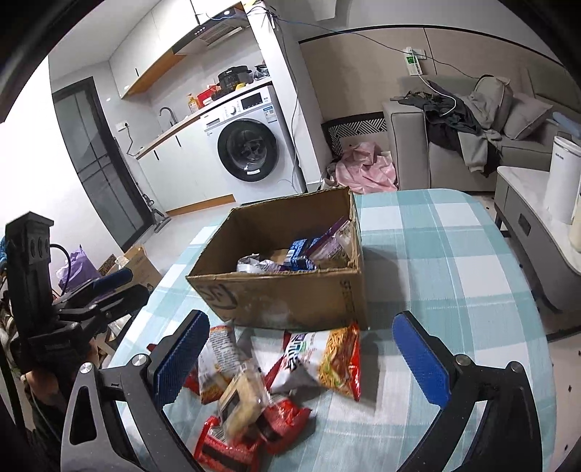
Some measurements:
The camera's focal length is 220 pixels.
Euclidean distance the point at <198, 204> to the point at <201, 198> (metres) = 0.12
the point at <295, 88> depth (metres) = 1.48
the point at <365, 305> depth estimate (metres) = 0.23
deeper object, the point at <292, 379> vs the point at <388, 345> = point at <388, 345>
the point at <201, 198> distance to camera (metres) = 2.34
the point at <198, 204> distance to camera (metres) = 2.41
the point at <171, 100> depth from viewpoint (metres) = 2.12
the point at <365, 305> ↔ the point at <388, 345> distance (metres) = 0.07
